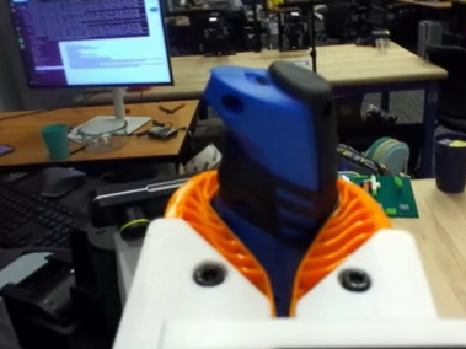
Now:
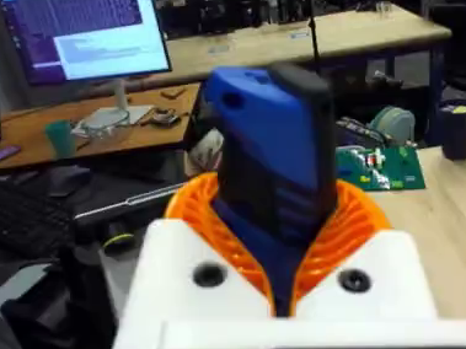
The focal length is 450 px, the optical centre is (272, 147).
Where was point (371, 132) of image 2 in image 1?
[367, 160]
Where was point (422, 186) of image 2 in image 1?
[415, 215]
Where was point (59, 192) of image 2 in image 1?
[52, 192]
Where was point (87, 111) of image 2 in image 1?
[84, 117]
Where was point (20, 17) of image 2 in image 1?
[28, 19]
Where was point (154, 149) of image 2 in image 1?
[148, 160]
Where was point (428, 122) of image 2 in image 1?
[419, 158]
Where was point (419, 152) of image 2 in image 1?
[414, 183]
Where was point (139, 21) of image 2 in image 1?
[146, 33]
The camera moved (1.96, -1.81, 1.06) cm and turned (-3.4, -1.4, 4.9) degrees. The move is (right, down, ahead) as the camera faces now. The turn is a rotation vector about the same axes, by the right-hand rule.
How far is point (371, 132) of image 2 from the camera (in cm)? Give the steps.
Match in image 1: (367, 160)
Lens distortion: small
Corrected for the turn = (367, 160) rotated by (3.4, 1.4, -4.9) degrees = (378, 125)
Disparity in x = 378 - 371 = 7 px, too small to triangulate
Estimated depth: about 114.5 cm
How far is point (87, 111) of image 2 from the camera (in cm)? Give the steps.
Match in image 1: (84, 117)
Lens distortion: small
Corrected for the turn = (84, 117) rotated by (3.4, 1.4, -4.9) degrees = (93, 106)
Disparity in x = 93 - 87 = 6 px, too small to triangulate
Estimated depth: about 180.8 cm
